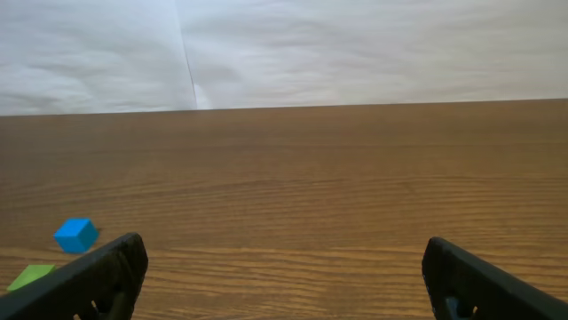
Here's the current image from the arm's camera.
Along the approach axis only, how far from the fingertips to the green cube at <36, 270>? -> Around 4.4 in to go.
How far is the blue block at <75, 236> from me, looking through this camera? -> Close to 12.2 in.
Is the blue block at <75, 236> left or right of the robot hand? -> The blue block at <75, 236>? left.
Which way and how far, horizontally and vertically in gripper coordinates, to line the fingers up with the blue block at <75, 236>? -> It's 8.9 in left and 5.6 in down in the gripper's frame.
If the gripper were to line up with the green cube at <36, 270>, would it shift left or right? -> Left for the green cube at <36, 270>.
